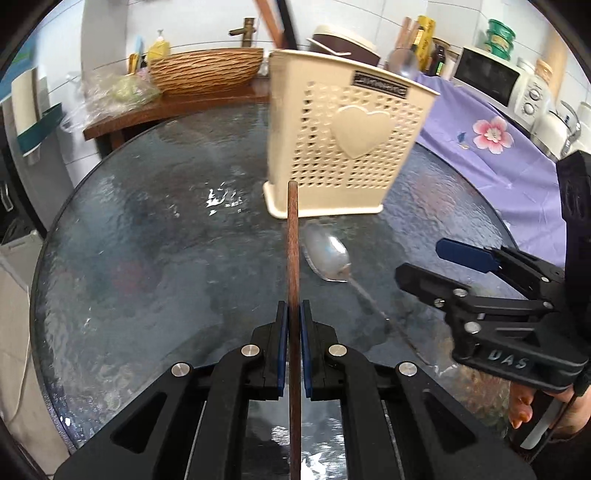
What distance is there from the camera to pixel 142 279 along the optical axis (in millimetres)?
160

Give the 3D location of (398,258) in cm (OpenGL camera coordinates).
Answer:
(10.6, -1.0, -21.5)

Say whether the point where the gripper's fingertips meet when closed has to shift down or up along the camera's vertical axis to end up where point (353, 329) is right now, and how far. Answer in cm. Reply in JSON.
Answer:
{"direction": "down", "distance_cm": 2.7}

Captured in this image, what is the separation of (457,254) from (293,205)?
140 millimetres

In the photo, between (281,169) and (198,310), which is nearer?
(198,310)

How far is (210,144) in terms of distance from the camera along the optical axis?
314 mm

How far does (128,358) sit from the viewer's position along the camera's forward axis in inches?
4.62

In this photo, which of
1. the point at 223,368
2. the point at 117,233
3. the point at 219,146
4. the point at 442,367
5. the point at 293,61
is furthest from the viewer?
the point at 219,146

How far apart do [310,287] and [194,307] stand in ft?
0.304

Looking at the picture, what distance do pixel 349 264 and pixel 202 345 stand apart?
138mm

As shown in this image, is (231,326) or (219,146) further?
(219,146)

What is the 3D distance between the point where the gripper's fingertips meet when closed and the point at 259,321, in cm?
4.1

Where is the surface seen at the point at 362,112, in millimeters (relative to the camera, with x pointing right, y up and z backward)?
(52, 105, -146)

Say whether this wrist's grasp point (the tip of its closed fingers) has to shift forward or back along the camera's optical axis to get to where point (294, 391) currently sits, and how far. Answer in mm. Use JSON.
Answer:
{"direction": "back", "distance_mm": 28}

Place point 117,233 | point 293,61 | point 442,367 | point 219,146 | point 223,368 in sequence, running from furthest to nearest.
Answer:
point 219,146, point 117,233, point 442,367, point 293,61, point 223,368

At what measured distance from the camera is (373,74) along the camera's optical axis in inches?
4.72

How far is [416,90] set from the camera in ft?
0.432

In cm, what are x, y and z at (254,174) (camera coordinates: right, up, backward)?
(-5.1, 9.3, -27.1)

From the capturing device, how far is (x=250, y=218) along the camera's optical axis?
0.723 ft

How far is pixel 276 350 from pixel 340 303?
0.106 m

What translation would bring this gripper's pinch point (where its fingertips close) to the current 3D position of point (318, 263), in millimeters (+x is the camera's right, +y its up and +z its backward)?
(20, 22, -59)

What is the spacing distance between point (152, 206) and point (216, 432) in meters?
0.242

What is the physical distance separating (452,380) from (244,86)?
32.94 inches

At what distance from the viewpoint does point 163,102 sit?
1.531ft

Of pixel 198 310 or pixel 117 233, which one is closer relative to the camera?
pixel 198 310

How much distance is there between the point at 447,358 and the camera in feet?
0.490

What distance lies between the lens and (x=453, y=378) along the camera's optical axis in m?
0.137
